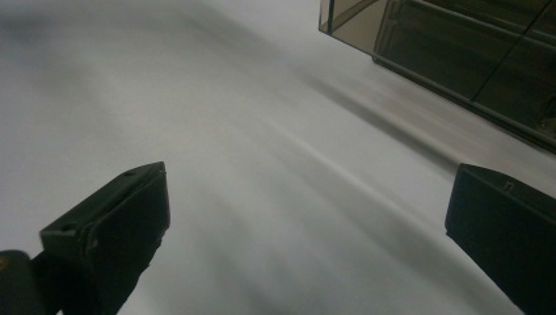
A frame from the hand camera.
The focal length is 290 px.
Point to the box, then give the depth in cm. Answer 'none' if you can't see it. (459, 53), 18.4 cm
